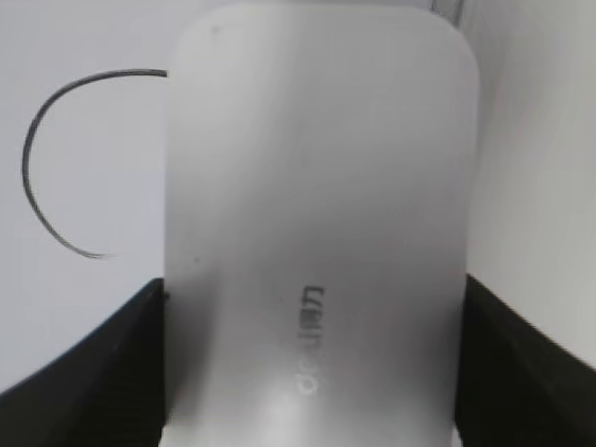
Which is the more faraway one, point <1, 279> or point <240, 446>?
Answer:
That's point <1, 279>.
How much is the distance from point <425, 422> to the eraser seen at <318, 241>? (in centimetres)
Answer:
Looks like 4 centimetres.
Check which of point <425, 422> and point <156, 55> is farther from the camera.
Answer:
That's point <156, 55>.
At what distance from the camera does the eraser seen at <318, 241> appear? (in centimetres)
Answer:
That's 10 centimetres.
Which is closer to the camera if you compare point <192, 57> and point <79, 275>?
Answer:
Looks like point <192, 57>.
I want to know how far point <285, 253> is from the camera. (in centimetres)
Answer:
The camera is 10 centimetres from point <285, 253>.
